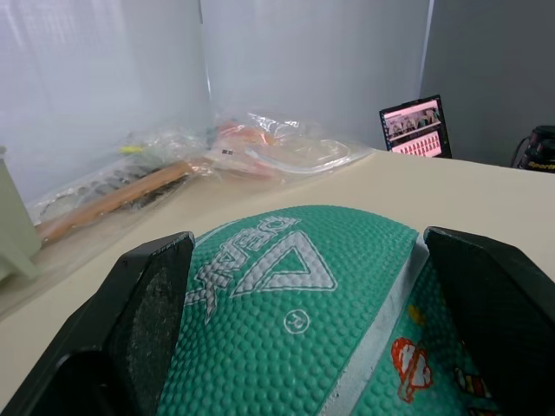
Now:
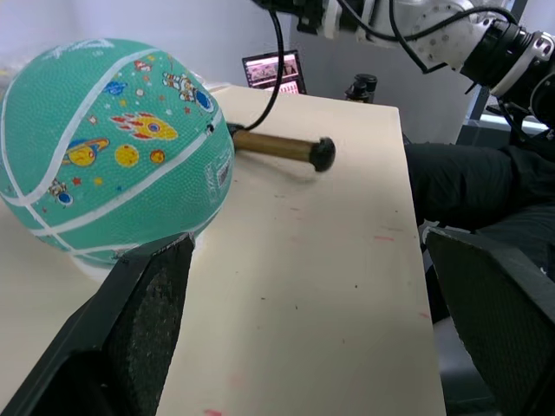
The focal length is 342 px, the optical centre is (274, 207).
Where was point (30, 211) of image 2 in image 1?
out of view
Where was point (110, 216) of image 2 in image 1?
out of view
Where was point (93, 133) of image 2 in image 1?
out of view
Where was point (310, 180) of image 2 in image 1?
out of view
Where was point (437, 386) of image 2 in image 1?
out of view
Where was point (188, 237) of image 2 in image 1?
on the gripper
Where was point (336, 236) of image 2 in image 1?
out of view
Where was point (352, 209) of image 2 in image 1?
out of view
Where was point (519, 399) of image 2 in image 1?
on the gripper
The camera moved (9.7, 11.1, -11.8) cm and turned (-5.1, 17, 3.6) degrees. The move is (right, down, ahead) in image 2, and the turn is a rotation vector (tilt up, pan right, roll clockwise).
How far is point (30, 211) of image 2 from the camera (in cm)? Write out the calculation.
In image 1: out of view, so can't triangulate
Depth by eye: about 18.3 cm
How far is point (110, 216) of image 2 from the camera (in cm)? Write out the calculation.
In image 1: out of view, so can't triangulate
Depth by eye: about 19.4 cm
